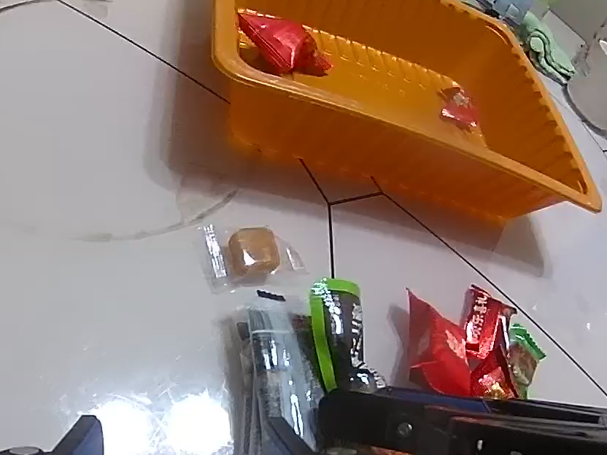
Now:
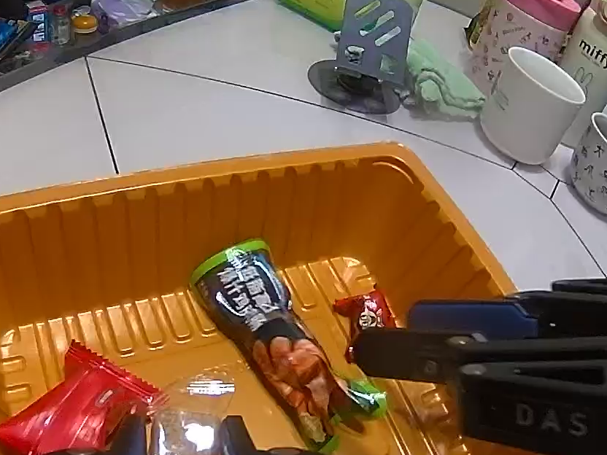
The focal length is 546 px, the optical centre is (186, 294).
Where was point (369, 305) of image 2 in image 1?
[461, 95]
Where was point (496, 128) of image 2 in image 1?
[577, 91]
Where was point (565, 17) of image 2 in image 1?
out of view
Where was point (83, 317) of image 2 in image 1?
hidden
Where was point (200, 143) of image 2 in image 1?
out of view
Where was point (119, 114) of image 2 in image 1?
out of view
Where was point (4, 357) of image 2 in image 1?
hidden
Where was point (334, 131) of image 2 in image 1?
hidden
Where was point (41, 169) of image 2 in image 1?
out of view
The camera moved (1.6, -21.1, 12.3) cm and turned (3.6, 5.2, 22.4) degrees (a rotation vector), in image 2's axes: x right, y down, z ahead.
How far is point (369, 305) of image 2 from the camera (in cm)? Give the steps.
Same point in image 1: (461, 95)
Lens distortion: too large to triangulate
Estimated depth: about 28.2 cm
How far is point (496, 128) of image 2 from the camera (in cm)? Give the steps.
Same point in image 1: (577, 91)
Lens distortion: too large to triangulate
Estimated depth: about 41.6 cm
